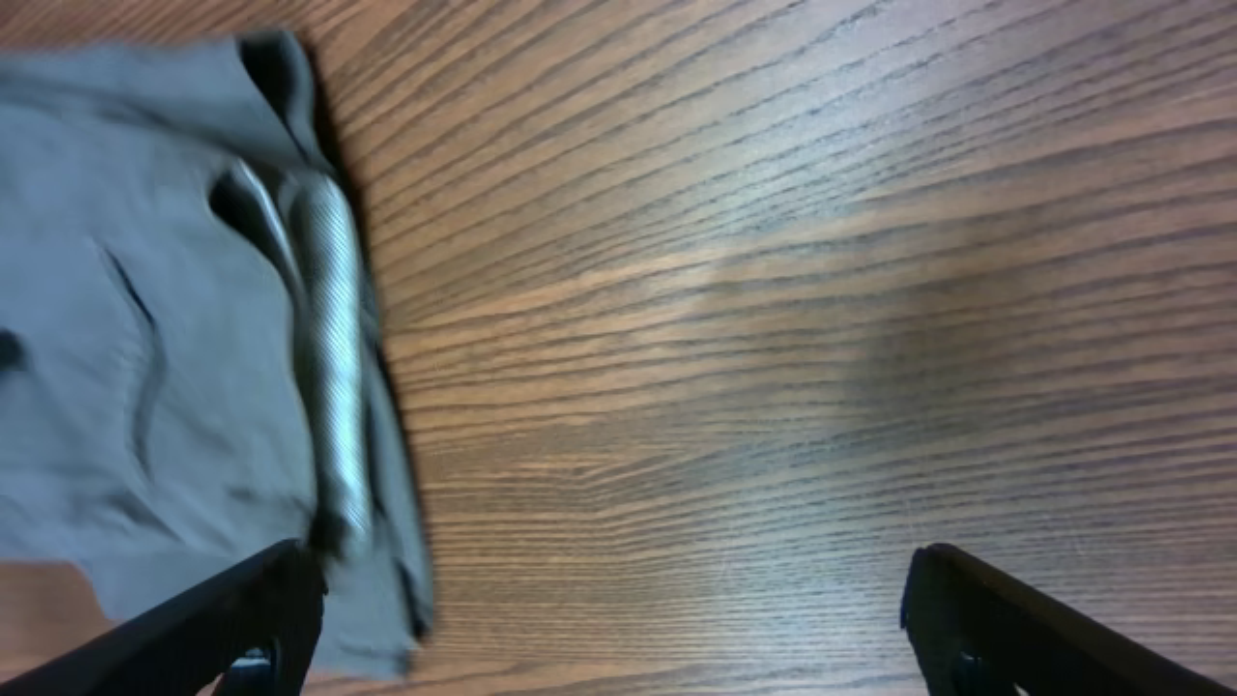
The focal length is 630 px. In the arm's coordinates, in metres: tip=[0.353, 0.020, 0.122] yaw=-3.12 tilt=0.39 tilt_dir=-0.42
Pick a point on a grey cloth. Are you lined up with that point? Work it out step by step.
Grey cloth: at (165, 161)
Spot straight below the gripper: (751, 351)
Error right in the image ≈ -0.237 m
Error up in the image ≈ 0.064 m
Image right, in the arm's axes = (cos(yaw), sin(yaw)) = (cos(-3.12), sin(-3.12)) = (-1.000, -0.022)
Image up, in the arm's axes = (-sin(yaw), cos(yaw)) = (0.022, -1.000)
Move = error right × image right + error up × image up = -0.237 × (-1.000, -0.022) + 0.064 × (0.022, -1.000) = (0.238, -0.059) m
Target = tip + move = (0.353, 0.020) + (0.238, -0.059) = (0.591, -0.039) m
Distance to move = √(0.238² + (-0.059)²) = 0.245 m
Lined up (within 0.02 m)? 0.245 ≥ 0.02, so no
